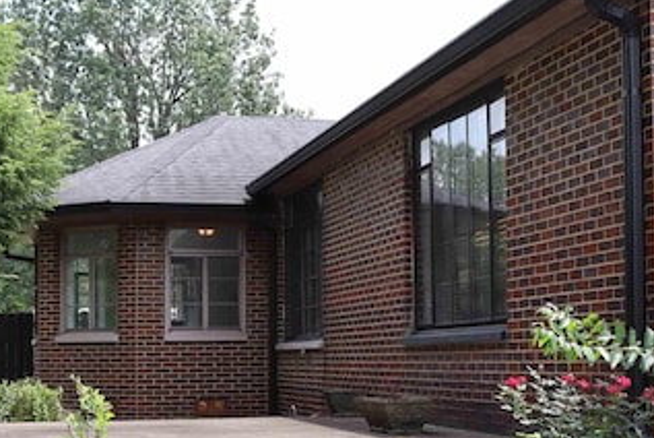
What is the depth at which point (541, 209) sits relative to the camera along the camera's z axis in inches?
295

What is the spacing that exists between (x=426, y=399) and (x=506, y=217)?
4.89 ft

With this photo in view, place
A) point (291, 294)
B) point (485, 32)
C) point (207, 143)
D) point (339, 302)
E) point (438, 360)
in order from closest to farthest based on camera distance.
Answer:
point (485, 32), point (438, 360), point (339, 302), point (291, 294), point (207, 143)

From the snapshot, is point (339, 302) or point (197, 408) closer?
point (339, 302)

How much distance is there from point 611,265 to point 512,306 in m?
1.36

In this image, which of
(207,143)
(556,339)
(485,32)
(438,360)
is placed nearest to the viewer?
(556,339)

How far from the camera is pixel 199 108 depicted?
34.6m

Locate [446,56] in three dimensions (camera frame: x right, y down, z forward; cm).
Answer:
(86, -116, 799)

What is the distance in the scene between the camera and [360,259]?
11136mm

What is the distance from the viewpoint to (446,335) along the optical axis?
345 inches

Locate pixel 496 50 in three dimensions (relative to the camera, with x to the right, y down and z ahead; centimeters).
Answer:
(117, -115, 765)

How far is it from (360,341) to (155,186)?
4.85m

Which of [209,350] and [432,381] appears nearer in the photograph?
[432,381]

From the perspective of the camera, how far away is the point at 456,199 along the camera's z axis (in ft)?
29.9

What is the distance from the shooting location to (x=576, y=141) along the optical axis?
23.1 feet

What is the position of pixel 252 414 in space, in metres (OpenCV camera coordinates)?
(-1.00, 2.64, 14.54)

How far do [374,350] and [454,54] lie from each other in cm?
373

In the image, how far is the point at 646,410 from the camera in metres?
6.01

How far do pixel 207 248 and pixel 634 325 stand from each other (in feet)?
30.8

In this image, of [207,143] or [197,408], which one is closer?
[197,408]

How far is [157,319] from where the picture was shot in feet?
47.8

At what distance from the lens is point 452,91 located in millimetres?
8880

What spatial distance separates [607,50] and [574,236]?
1174mm
